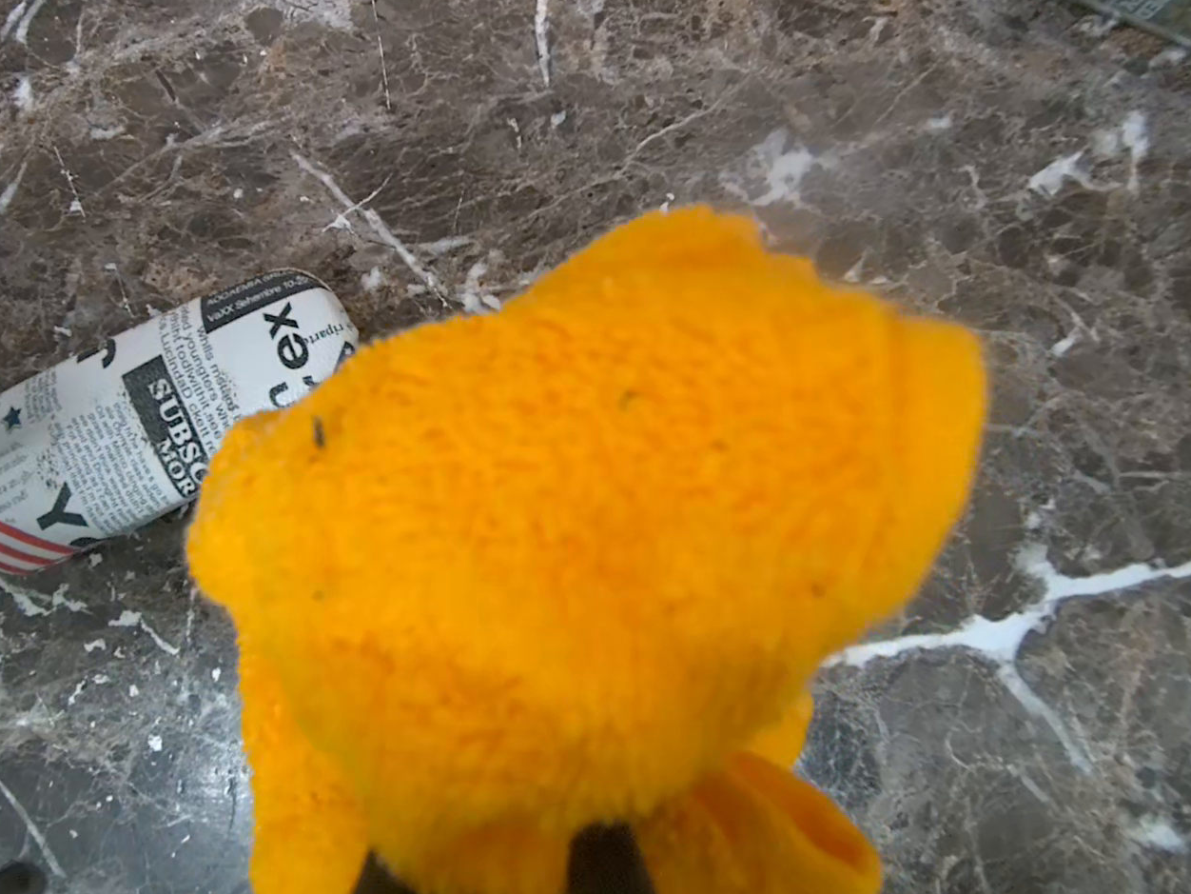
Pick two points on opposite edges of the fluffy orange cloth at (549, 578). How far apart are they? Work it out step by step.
Physical span: about 9.0 cm
Edge pixels: (196, 578), (920, 578)
Span in pixels = 920 - 196 = 724 px
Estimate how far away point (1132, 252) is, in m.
0.218
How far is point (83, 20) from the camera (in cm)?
28.5
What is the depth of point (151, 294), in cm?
26.4
